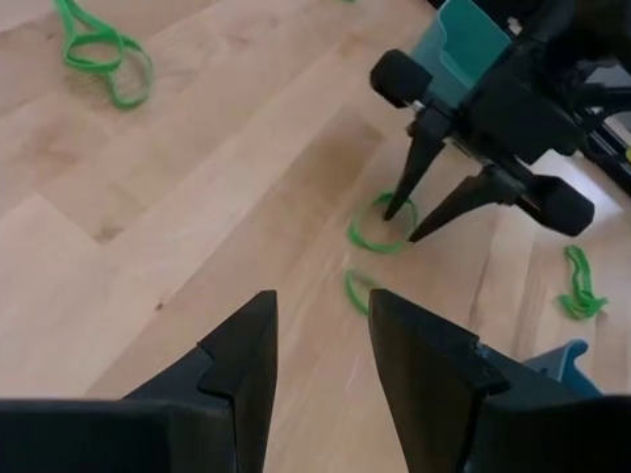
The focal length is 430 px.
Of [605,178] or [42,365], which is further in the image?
[605,178]

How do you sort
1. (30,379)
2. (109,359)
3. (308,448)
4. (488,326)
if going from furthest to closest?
(488,326), (308,448), (109,359), (30,379)

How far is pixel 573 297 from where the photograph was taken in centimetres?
44.1

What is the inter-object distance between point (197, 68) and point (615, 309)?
0.480 metres

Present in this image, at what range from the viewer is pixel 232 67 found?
1.101 ft

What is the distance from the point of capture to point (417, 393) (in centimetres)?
7.9

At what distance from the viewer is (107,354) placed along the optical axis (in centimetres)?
20.5

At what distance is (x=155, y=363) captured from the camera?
21.5 cm

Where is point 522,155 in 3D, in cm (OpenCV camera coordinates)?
(13.3, -5.2, 28.5)

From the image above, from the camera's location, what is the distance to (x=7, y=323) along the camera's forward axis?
0.616ft

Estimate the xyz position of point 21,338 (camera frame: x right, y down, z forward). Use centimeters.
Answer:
(-13.8, 4.8, 18.9)

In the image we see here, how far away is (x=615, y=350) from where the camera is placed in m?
0.439

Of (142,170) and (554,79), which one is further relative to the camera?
(554,79)

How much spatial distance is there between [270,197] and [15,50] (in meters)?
0.183

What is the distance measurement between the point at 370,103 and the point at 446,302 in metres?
0.196

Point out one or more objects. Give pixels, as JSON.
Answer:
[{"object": "band", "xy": [380, 235]}]

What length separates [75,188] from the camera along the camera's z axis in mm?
231

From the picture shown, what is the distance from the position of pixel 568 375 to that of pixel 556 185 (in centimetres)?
14.1
